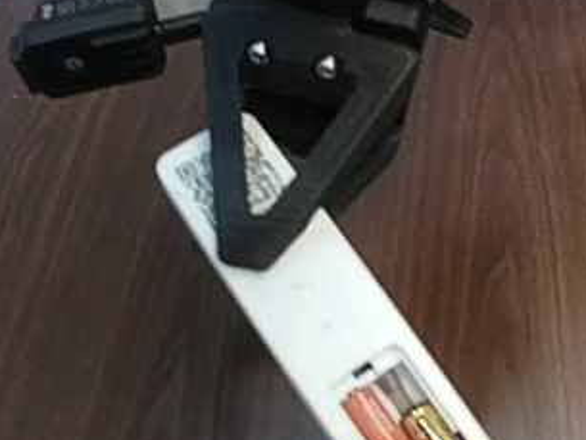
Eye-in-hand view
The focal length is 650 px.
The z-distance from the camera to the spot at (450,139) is 41.8 cm.
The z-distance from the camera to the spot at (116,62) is 22.7 cm.
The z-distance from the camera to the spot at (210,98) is 18.9 cm.
